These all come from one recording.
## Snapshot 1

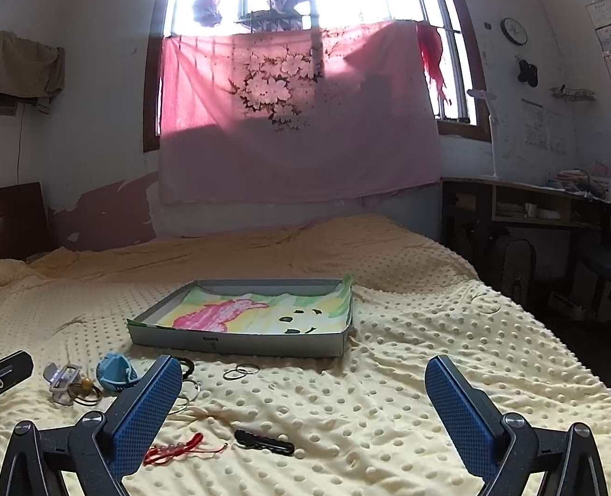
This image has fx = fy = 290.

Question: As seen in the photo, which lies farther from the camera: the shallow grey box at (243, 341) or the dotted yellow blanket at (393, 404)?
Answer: The shallow grey box

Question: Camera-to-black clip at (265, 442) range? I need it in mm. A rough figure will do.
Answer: 215 mm

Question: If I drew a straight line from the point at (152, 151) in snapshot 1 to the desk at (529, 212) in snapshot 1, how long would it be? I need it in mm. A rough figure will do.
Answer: 1775 mm

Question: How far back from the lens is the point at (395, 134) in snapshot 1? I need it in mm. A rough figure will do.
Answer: 1199 mm

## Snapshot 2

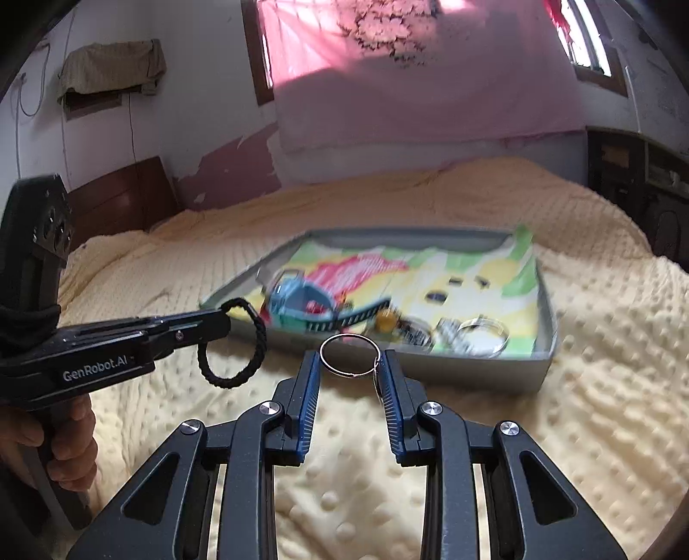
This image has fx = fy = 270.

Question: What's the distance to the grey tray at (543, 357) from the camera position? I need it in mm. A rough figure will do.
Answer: 121 mm

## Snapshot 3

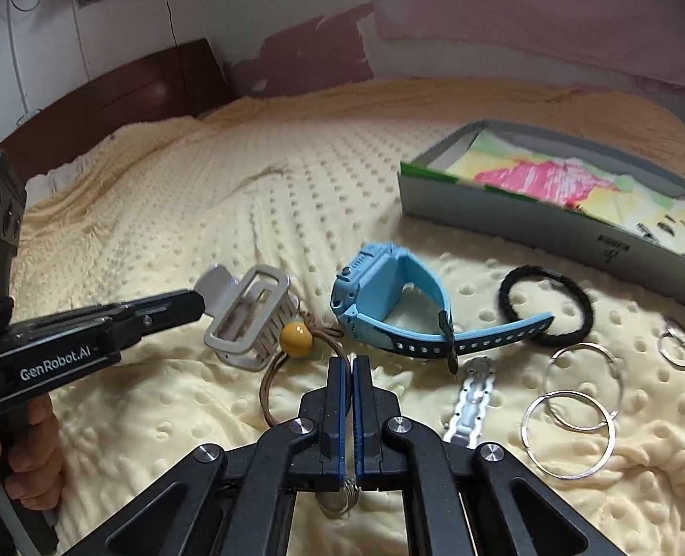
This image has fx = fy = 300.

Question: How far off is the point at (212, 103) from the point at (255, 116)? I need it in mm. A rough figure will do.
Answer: 438 mm

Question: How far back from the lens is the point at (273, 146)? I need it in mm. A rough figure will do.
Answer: 469 mm

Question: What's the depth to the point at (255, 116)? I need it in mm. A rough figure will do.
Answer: 1120 mm

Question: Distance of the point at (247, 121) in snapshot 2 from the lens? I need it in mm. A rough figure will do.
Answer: 1075 mm

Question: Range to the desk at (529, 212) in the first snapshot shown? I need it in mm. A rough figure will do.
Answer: 947 mm

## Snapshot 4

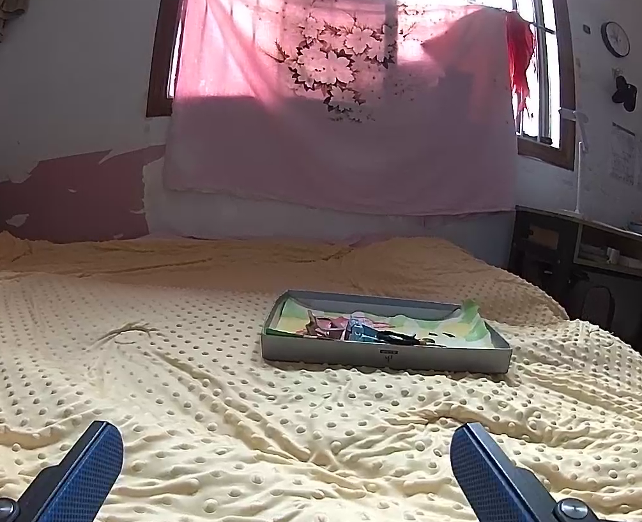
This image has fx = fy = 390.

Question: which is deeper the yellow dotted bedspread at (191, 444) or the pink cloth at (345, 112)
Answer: The pink cloth

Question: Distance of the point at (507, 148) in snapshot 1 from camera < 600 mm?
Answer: No

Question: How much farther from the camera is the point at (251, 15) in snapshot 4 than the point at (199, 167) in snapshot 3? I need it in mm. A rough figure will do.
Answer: 800 mm

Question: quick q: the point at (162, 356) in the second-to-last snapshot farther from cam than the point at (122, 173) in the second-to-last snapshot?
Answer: No

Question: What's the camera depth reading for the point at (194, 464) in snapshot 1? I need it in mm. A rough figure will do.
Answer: 182 mm

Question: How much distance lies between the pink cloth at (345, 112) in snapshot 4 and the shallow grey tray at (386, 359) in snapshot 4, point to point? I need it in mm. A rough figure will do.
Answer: 1116 mm

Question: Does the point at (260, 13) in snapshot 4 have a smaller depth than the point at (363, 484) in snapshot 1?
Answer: No

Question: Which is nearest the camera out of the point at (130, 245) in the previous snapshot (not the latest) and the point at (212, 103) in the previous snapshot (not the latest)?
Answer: The point at (130, 245) in the previous snapshot (not the latest)

